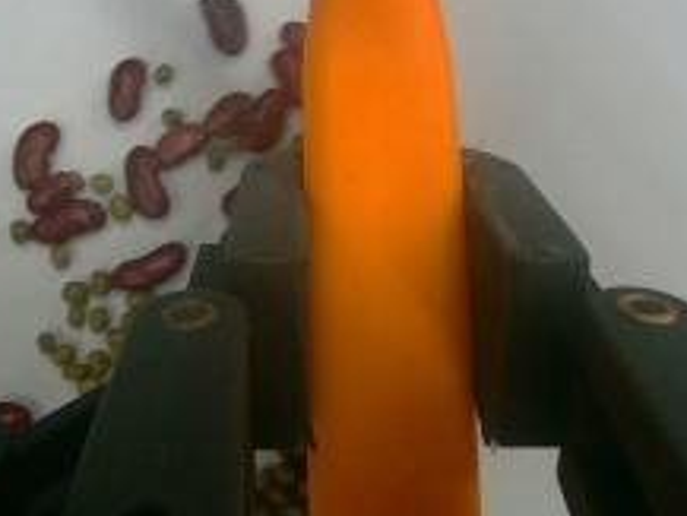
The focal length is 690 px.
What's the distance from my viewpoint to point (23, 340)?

0.15 m

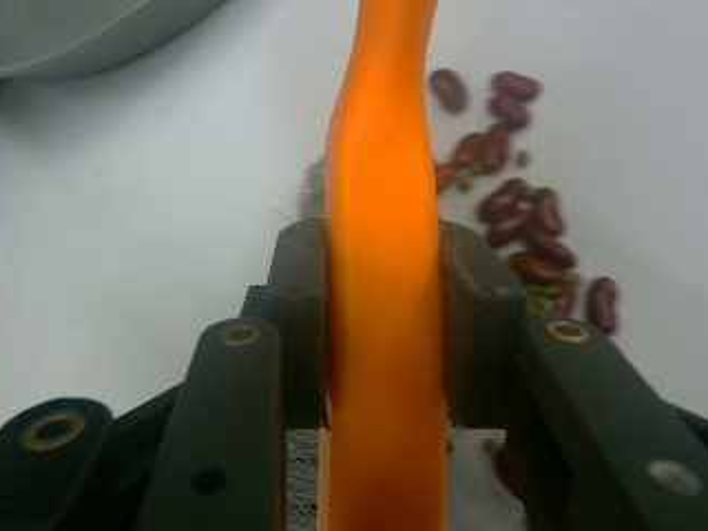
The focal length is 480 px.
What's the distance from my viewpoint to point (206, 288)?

0.17 m

